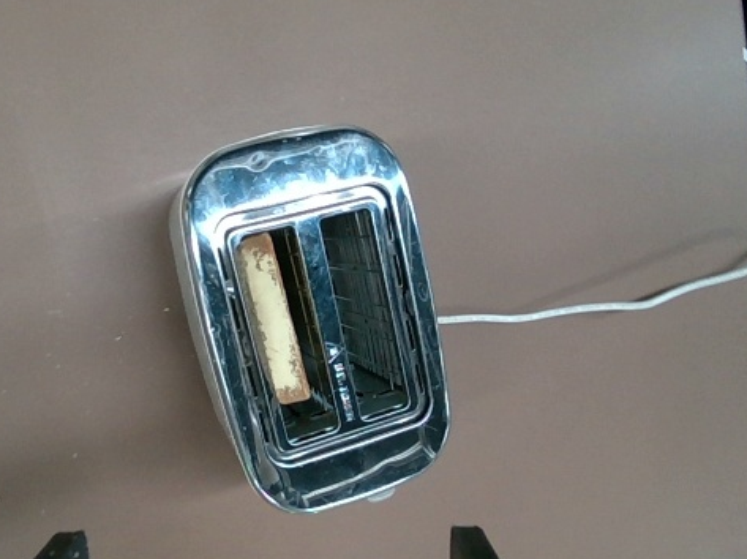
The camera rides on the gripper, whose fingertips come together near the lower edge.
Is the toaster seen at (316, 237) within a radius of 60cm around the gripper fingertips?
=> Yes.
